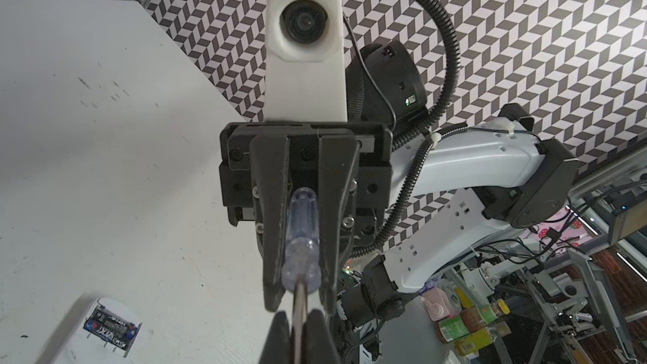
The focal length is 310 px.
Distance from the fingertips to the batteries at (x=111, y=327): 292 mm.
